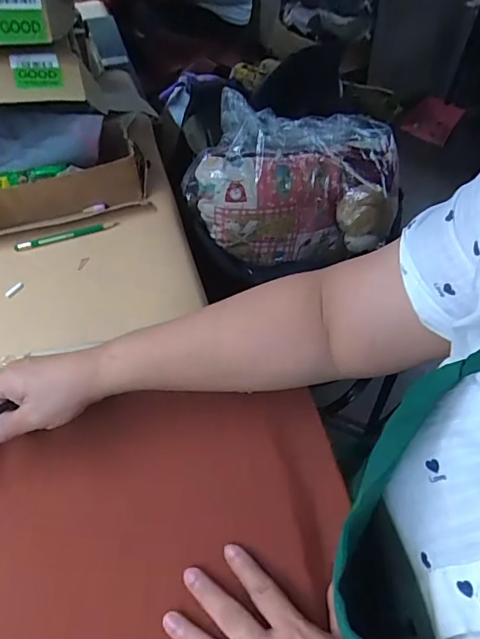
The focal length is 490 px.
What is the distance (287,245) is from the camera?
0.646m

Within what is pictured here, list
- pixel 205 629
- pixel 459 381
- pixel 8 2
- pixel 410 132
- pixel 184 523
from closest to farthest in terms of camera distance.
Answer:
pixel 459 381, pixel 205 629, pixel 184 523, pixel 8 2, pixel 410 132

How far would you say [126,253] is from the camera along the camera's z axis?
0.584m

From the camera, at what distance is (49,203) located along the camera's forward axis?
565 mm

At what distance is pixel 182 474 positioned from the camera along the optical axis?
14.79 inches

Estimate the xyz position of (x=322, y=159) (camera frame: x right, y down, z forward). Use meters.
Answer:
(0.101, -0.197, 0.600)

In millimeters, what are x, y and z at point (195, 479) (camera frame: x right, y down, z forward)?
(-34, 124, 376)

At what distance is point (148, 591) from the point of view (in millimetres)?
345

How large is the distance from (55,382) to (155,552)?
145 millimetres

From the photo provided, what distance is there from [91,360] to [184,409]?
8.2 cm

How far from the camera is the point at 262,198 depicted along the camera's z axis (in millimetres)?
593

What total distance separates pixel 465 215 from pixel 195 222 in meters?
0.417

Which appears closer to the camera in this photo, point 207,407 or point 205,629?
point 205,629

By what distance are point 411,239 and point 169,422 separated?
0.225 metres

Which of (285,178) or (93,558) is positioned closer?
(93,558)

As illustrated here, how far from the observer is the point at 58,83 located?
0.543m

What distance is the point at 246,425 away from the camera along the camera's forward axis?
0.394 m

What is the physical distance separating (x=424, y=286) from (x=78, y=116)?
0.452 m

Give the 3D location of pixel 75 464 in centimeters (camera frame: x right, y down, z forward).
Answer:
(-12.6, 11.1, 37.3)

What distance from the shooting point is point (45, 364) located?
14.85 inches

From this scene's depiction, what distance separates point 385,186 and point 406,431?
43.9cm

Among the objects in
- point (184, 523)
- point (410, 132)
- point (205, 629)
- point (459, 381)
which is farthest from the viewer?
point (410, 132)

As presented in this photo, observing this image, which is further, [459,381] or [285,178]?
[285,178]
